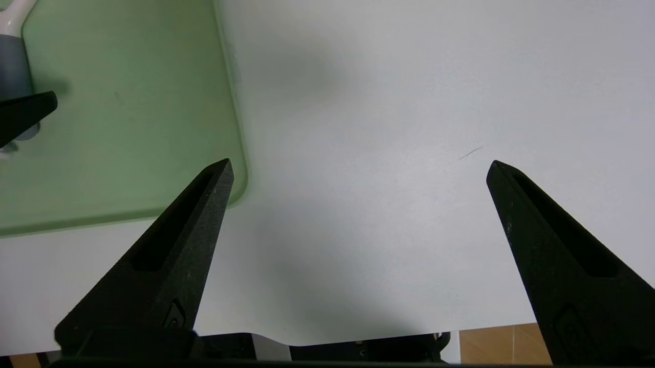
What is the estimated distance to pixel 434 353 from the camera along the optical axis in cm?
35.7

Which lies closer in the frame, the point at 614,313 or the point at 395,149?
the point at 614,313

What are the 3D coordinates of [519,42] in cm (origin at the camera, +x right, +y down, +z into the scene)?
(15.8, -12.1, 27.6)

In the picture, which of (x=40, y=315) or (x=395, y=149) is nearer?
(x=395, y=149)

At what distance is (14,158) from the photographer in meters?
0.31

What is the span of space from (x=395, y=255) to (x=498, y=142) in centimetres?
14.2

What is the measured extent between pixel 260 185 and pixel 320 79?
111mm

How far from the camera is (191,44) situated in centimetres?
28.0

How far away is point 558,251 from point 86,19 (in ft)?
1.19

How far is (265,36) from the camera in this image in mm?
280

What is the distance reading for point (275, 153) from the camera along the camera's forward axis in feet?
1.00

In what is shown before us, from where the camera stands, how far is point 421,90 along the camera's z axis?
288 mm

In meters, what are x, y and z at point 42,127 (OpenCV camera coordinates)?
(-0.263, -0.054, 0.301)

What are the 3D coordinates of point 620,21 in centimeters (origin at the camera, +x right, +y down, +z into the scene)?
(23.9, -13.5, 27.1)

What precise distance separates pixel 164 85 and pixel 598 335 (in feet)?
1.05

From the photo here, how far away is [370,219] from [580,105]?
0.688 ft

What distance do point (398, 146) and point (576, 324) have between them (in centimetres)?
23.7

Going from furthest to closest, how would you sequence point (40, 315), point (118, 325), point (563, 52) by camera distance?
point (40, 315)
point (563, 52)
point (118, 325)

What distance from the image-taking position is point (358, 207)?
31.6cm

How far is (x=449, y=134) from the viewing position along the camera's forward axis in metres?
0.30

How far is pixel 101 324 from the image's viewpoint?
0.06 m

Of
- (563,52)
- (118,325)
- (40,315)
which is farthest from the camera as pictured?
(40,315)
